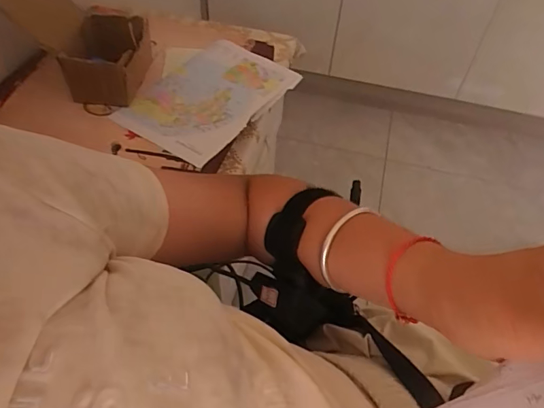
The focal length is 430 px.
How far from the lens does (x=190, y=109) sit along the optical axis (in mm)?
598

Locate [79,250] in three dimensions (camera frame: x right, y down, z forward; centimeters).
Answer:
(-8.8, 2.1, 19.7)

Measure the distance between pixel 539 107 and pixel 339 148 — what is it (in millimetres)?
695

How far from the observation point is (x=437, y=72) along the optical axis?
4.484 feet

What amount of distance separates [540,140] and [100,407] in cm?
136.4

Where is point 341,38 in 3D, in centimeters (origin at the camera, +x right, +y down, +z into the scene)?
(19.2, -46.1, 120.0)

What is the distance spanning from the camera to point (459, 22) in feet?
3.940

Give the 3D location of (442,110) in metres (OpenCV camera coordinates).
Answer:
(0.500, -0.274, 1.265)

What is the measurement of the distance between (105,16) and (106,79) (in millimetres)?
111

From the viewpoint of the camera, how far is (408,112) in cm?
127.6

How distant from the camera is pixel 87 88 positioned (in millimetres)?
621

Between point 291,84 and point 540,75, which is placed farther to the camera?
point 540,75

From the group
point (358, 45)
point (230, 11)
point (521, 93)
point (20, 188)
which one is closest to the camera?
point (20, 188)

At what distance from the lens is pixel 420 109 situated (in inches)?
50.02

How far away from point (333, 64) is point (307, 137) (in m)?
0.232

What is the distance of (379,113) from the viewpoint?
50.68 inches

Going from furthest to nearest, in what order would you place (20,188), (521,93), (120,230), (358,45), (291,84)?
1. (521,93)
2. (358,45)
3. (291,84)
4. (120,230)
5. (20,188)

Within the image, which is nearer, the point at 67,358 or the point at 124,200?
the point at 67,358

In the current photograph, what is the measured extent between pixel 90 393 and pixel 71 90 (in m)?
0.587

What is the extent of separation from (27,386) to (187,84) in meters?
0.539

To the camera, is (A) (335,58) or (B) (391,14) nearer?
(B) (391,14)

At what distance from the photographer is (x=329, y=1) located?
1.032 m

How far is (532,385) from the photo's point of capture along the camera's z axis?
0.638ft
